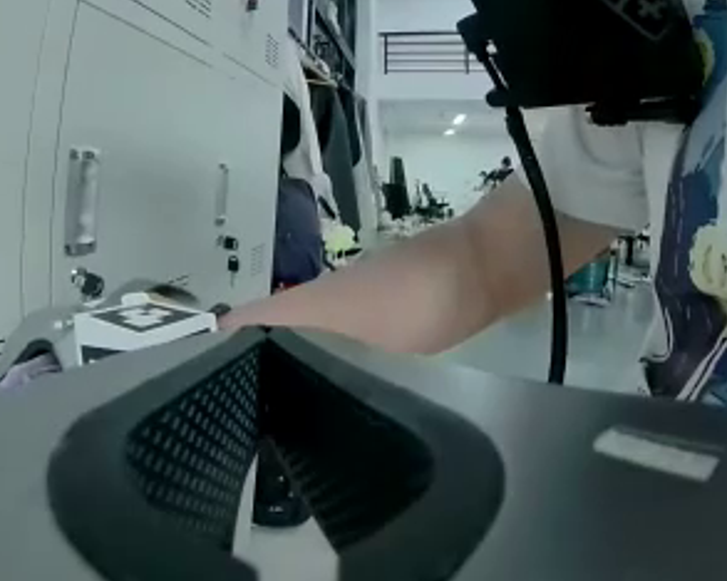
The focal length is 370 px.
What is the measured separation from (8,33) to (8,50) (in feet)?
0.048

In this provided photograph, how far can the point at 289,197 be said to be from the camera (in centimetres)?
122.1

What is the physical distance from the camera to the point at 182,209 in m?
0.458

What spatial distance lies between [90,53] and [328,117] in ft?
4.561

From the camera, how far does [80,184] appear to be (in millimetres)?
279

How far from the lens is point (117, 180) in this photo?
1.070 ft

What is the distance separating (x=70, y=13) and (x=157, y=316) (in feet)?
0.931

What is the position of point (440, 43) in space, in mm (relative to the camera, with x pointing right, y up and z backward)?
(1517, 3991, -5490)

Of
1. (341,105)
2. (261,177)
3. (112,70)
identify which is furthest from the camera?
(341,105)

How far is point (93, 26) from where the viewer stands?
0.228 metres

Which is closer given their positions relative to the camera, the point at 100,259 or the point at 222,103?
the point at 100,259

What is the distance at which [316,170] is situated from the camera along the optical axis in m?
1.347

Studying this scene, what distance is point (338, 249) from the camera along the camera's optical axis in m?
1.403

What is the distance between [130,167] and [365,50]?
6.346 m

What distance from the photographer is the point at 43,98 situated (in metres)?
0.208

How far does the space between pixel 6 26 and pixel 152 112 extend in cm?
20.3

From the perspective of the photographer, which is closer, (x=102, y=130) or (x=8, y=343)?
(x=8, y=343)

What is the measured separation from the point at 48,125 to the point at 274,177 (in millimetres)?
561

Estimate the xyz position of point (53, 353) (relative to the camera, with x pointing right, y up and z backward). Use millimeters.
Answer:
(-222, -66, -232)

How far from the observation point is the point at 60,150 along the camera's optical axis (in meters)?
0.244

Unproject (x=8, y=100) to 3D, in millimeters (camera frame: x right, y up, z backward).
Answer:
(-271, 125, -179)

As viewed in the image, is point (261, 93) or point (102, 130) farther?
point (261, 93)

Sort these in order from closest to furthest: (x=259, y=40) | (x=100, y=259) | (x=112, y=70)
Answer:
(x=112, y=70)
(x=100, y=259)
(x=259, y=40)
